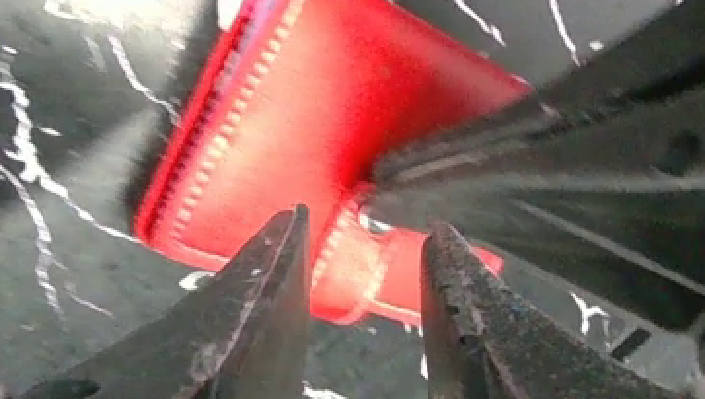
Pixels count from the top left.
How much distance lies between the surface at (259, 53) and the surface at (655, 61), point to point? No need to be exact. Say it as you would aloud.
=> eight centimetres
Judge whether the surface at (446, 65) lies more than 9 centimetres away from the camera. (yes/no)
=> yes
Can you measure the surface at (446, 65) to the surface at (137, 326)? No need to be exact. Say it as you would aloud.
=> ten centimetres
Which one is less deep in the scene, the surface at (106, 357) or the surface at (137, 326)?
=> the surface at (106, 357)
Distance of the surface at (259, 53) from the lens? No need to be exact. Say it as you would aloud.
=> eighteen centimetres
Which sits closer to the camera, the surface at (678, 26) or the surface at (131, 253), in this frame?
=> the surface at (678, 26)
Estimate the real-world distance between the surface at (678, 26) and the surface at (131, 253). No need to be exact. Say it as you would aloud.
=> thirteen centimetres
